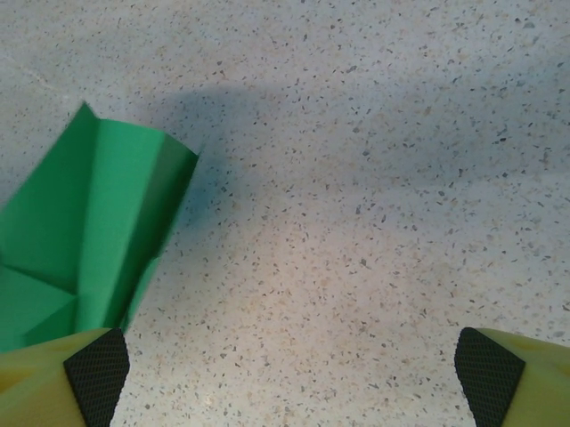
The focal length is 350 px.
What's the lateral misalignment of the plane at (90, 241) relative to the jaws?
left: 10.8 centimeters
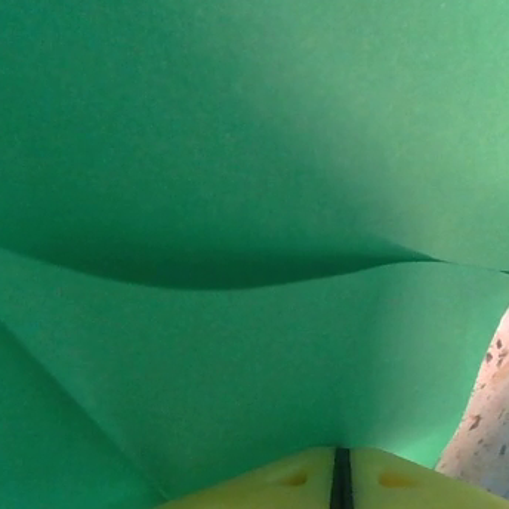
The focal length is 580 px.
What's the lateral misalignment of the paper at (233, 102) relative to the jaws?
left: 1.1 centimeters
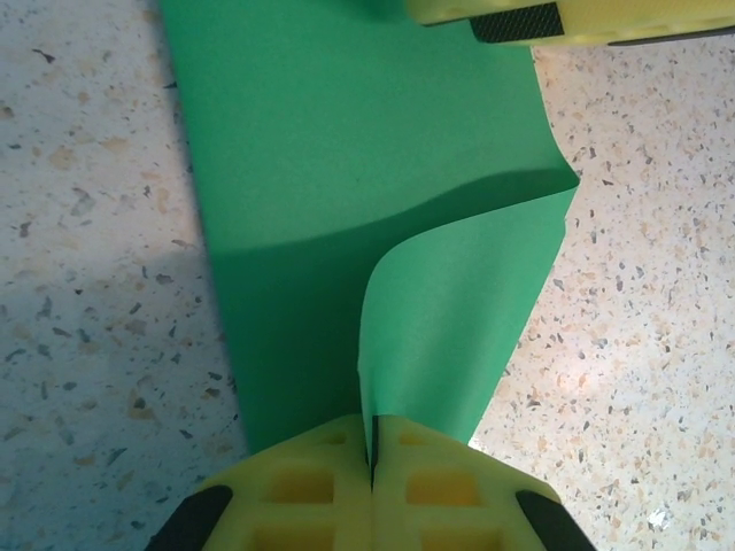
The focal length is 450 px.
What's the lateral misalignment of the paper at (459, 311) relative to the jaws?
right: 2.0 centimeters
